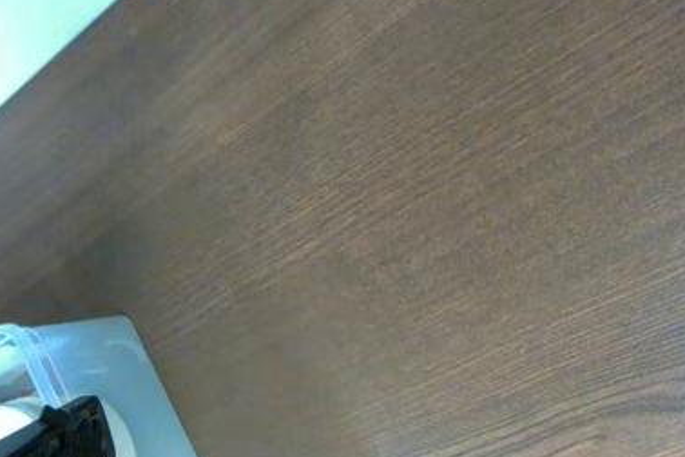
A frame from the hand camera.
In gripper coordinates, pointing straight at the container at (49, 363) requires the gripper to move down.
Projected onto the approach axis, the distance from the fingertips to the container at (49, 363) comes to 8.4 inches.
